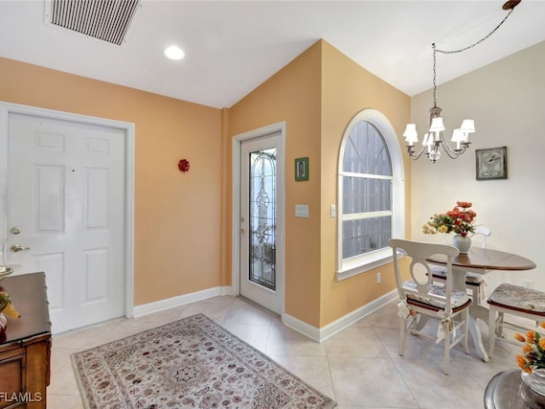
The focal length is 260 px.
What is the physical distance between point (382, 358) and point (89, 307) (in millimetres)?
2789

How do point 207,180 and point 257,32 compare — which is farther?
point 207,180

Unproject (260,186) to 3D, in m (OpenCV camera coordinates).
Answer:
(-0.14, -0.22, 3.21)

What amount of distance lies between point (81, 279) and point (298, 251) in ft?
7.04

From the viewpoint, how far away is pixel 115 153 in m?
2.79

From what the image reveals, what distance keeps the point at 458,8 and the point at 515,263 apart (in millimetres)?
2142

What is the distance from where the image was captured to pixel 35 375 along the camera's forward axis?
3.05ft

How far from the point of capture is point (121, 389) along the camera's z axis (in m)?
1.82

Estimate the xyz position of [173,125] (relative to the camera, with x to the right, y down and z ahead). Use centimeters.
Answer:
(-113, -91, 308)

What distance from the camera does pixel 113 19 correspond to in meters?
1.92

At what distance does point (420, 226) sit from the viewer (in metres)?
3.65

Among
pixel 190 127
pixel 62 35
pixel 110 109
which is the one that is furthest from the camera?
pixel 190 127

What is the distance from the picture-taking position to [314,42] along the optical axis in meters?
2.33

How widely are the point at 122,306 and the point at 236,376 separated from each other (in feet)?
5.42

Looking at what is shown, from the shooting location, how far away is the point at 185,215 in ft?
10.5

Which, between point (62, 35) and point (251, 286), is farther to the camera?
point (251, 286)

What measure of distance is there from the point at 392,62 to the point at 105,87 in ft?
9.81

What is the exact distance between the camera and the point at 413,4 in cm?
200

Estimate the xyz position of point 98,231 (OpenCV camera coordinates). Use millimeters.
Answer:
(-1757, 271, 2725)

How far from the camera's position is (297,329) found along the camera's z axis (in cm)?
254

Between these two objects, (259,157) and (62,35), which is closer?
(62,35)

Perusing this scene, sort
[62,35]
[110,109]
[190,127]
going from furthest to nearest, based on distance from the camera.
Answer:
1. [190,127]
2. [110,109]
3. [62,35]

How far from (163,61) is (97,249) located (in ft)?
6.39
